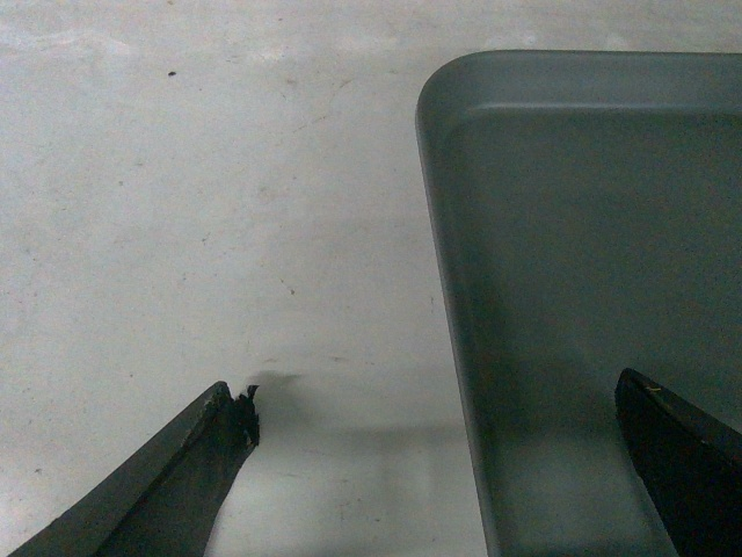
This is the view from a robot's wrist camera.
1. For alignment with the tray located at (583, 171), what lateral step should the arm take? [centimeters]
5.8 cm to the right
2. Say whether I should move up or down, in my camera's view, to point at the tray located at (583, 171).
Up
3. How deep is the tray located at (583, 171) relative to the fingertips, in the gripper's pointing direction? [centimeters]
About 7.3 cm
